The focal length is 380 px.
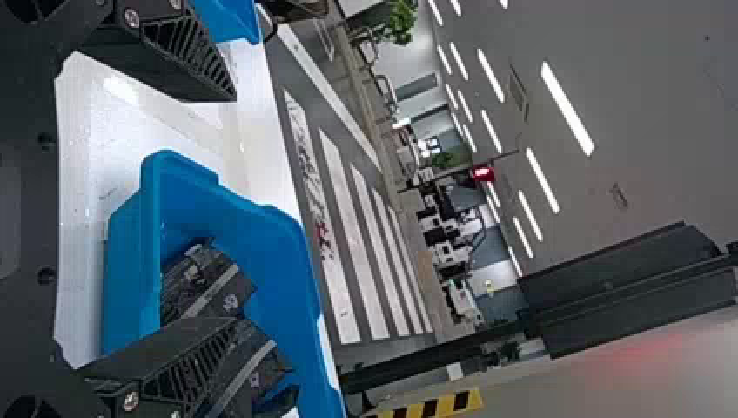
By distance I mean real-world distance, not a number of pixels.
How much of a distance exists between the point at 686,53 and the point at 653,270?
5.822ft

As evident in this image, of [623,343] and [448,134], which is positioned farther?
[448,134]

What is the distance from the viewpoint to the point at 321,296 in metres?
2.550

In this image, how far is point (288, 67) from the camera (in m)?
3.828

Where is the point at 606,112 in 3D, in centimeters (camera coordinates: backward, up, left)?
(-360.1, 91.2, -222.3)

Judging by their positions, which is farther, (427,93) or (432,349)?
(427,93)

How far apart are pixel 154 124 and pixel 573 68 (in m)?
4.422

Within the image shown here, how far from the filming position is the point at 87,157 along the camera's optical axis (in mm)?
313

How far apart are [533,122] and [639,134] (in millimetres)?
2684

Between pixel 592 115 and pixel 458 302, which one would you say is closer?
pixel 592 115

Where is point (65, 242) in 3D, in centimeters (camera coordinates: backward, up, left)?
(-26.8, -2.6, 22.2)

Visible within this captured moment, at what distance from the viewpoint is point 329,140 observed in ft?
14.152

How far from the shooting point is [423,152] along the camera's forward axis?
8.455 metres

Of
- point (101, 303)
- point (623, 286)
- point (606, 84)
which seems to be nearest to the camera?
point (101, 303)

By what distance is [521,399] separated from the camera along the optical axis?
6.700 feet

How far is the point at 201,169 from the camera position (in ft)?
1.059

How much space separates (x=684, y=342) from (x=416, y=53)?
7530mm

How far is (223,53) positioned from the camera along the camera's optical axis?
61.7 cm

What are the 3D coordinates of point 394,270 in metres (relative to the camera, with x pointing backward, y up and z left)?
(-5.073, -0.852, -0.259)

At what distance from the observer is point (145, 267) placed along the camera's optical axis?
241mm

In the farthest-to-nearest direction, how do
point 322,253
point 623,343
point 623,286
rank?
1. point 322,253
2. point 623,343
3. point 623,286

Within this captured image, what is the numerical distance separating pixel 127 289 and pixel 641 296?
1.688 meters

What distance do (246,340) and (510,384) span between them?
2.121 m
